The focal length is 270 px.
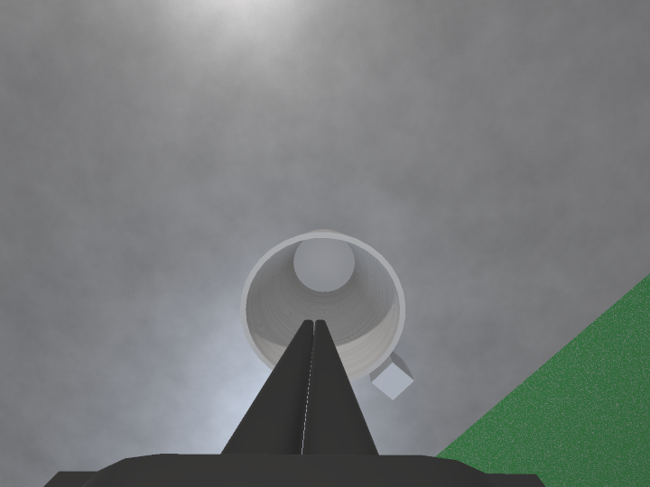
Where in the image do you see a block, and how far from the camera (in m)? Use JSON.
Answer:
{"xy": [392, 376], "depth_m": 0.248}

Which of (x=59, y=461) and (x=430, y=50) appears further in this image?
(x=59, y=461)

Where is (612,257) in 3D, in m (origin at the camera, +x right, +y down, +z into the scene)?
(0.267, 0.013, 0.255)

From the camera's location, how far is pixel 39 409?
28.7cm

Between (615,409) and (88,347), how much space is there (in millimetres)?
2127

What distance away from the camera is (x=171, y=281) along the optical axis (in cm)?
26.1

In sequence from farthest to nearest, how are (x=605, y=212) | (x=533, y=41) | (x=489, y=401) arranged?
(x=489, y=401)
(x=605, y=212)
(x=533, y=41)

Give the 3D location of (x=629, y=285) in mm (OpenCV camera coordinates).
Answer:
(288, 40, 260)

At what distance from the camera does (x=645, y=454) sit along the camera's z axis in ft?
4.638

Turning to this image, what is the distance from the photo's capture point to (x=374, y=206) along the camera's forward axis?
0.247 metres

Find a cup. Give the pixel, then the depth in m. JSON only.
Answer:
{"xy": [327, 295], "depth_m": 0.251}

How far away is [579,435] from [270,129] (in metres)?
2.065

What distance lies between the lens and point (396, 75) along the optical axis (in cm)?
22.7

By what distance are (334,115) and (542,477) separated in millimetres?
2128

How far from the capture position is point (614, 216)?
24.8cm

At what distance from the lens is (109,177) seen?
0.797 ft

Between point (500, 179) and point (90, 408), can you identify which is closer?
point (500, 179)

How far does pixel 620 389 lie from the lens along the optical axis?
4.407ft

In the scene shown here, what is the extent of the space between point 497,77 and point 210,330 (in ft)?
1.120
